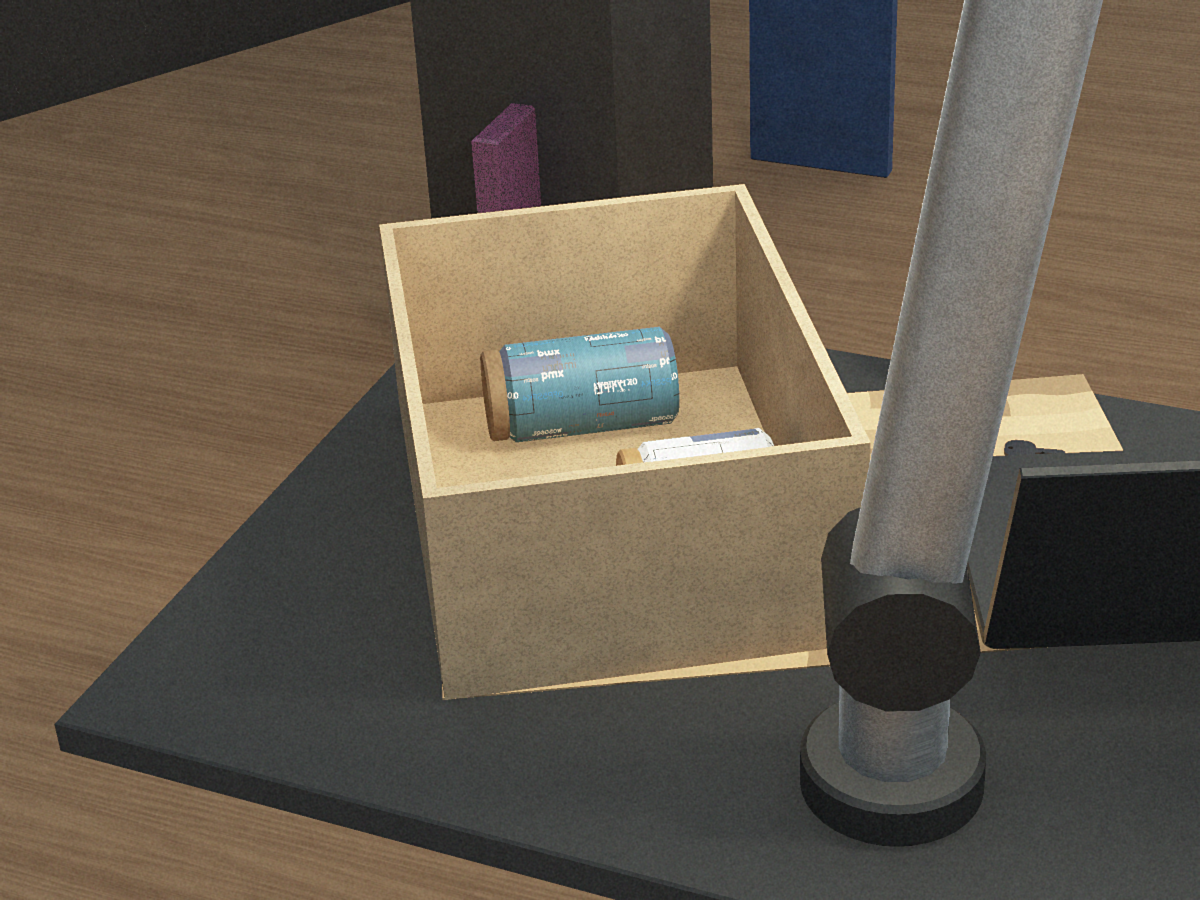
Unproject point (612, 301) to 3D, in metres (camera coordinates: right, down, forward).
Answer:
(0.010, -0.124, 1.817)

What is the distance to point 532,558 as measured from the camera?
1.464 metres

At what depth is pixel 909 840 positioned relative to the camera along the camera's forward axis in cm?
137.0

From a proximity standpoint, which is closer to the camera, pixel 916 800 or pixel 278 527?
pixel 916 800

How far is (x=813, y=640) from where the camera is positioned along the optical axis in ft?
5.052

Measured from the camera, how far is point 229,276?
372.7cm

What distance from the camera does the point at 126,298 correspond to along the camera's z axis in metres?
3.677

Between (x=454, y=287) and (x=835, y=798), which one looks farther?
(x=454, y=287)

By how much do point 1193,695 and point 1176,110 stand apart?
2.834m

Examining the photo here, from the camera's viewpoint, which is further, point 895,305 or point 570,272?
point 895,305

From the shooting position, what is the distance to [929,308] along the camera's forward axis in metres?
1.201

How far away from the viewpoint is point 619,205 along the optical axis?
1.770 meters

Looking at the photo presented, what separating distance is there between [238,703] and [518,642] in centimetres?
20.4

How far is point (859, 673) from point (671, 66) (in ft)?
6.323

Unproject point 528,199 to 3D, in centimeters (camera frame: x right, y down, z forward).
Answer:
(-9.9, -34.7, 302.5)

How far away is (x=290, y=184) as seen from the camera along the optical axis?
4.018 metres

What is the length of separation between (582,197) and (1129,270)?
1.065 metres
